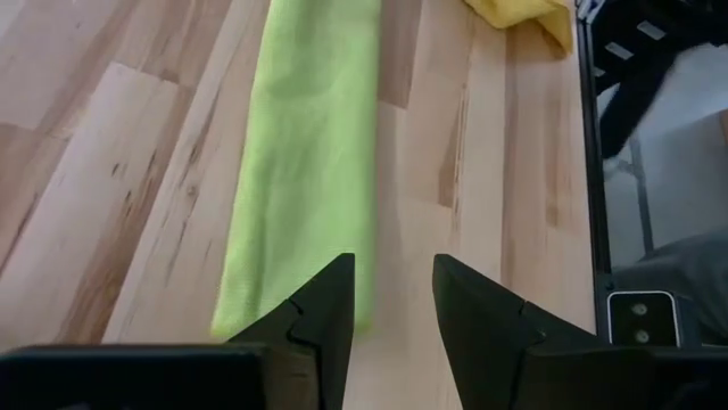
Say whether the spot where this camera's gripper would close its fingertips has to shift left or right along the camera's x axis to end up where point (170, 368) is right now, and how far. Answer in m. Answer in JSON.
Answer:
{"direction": "left", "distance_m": 0.029}

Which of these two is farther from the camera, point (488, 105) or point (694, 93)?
point (694, 93)

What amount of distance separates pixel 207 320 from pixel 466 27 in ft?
0.975

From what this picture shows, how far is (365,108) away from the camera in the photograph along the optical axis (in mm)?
248

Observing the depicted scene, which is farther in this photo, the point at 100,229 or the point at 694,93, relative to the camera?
the point at 694,93

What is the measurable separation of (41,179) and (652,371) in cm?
22.5

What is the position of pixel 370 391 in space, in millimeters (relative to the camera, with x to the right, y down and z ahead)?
(2, 101, 203)

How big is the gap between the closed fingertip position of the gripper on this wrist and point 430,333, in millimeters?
133

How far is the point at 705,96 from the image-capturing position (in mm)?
2339

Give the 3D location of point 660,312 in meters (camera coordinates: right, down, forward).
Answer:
(0.199, 0.070, 0.247)

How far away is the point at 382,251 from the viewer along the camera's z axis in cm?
22.8

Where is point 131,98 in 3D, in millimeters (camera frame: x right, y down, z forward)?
(-124, -58, 192)

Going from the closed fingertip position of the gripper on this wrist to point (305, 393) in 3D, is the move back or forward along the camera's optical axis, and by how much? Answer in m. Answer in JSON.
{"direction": "back", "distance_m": 0.058}

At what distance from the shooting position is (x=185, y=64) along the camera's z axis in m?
0.208

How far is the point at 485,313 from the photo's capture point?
71mm

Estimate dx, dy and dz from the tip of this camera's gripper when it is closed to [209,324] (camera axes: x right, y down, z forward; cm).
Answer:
(-8.8, 3.8, 7.1)

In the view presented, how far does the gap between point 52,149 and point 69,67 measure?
0.147ft

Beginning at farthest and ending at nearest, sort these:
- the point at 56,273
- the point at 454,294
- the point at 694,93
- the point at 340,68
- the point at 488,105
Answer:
the point at 694,93, the point at 488,105, the point at 340,68, the point at 56,273, the point at 454,294

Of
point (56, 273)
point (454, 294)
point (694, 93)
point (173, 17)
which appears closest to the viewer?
point (454, 294)

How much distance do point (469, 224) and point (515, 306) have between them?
19.1 centimetres

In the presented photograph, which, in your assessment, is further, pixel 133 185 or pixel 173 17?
pixel 173 17

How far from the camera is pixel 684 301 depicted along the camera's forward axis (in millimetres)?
245

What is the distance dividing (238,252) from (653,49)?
633mm

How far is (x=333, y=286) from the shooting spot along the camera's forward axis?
81mm

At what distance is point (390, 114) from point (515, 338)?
8.47 inches

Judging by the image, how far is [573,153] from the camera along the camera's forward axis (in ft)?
1.066

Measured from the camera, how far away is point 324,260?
0.210m
